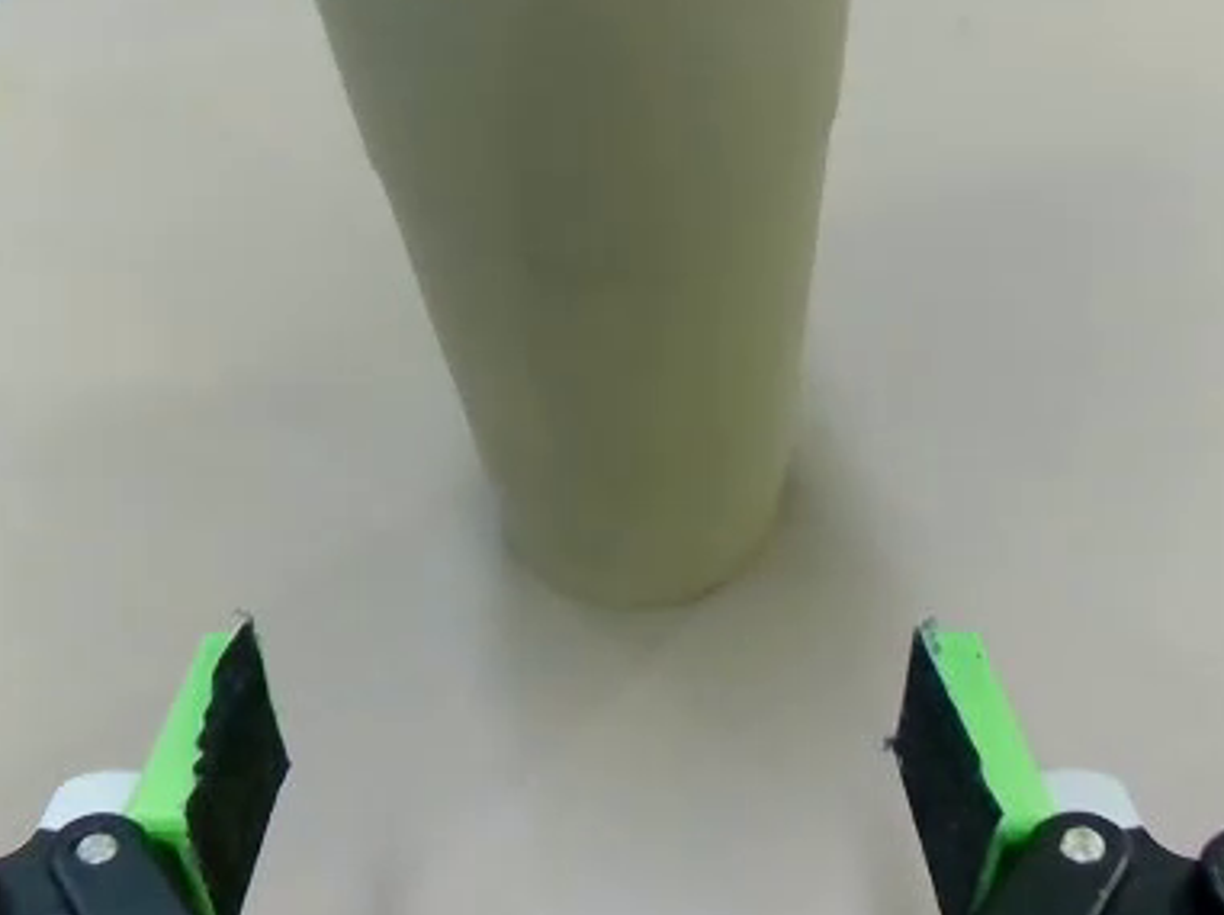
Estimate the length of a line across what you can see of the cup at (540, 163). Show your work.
True size ≈ 7.1 cm
Edges: (367, 145), (820, 194)
Apparent size = √((820 − 367)² + (194 − 145)²) = 456 px
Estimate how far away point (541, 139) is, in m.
0.15
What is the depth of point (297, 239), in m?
0.35
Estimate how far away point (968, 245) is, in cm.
32.0
